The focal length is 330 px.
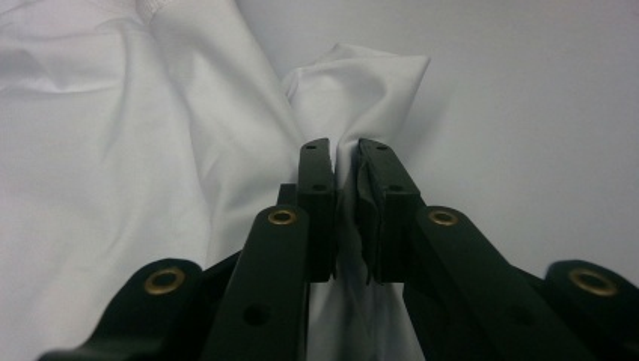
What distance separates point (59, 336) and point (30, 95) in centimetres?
10.6

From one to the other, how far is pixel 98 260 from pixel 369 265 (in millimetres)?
92

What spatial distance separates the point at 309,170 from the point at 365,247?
2.6cm

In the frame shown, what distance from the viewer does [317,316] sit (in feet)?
0.282

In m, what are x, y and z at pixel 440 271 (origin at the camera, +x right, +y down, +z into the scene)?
(0.022, 0.017, 0.061)

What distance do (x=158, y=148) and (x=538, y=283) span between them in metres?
0.118

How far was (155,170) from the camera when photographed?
0.111 metres

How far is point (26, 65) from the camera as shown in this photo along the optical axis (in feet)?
0.483

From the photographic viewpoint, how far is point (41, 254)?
0.114m

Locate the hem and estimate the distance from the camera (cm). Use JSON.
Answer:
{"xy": [354, 91], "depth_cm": 11.5}

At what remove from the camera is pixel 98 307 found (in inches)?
4.10

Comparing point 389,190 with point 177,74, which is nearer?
point 389,190

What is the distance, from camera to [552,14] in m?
0.142

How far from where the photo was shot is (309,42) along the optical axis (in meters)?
0.148

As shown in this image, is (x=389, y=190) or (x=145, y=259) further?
(x=145, y=259)

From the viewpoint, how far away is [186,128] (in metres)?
0.120

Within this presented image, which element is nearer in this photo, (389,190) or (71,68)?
(389,190)

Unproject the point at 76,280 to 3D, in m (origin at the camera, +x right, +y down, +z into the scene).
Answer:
(-0.082, 0.034, 0.109)
